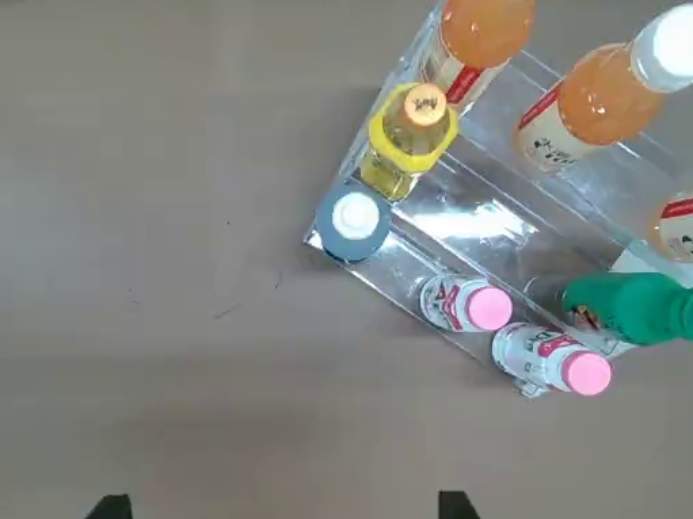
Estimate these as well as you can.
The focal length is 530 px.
Compute the x-y correction (end-effector frame, no approach) needed to point the gripper at the green bottle @ (644, 309). Reply in plain English. You'd go 278 millimetres to the right and 25 millimetres up.
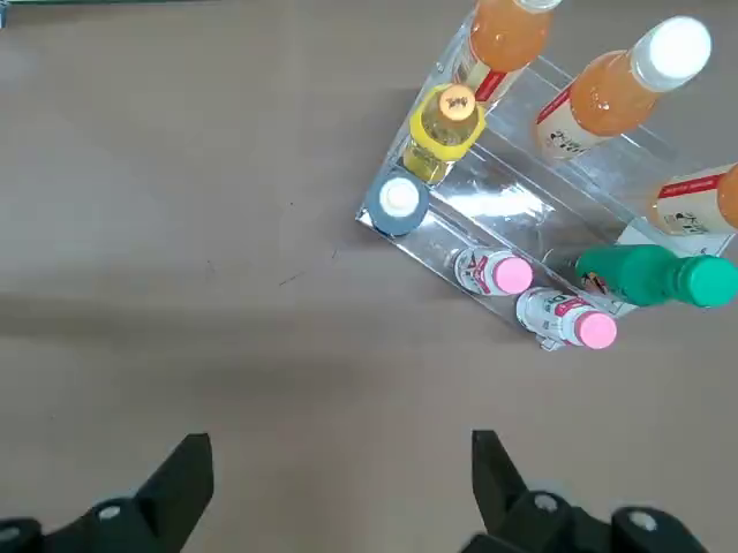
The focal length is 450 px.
Compute the x-y correction (end-effector frame, no approach) needed to point the gripper at the green bottle @ (644, 275). Reply in plain English. You'd go 276 millimetres to the right and 24 millimetres up.
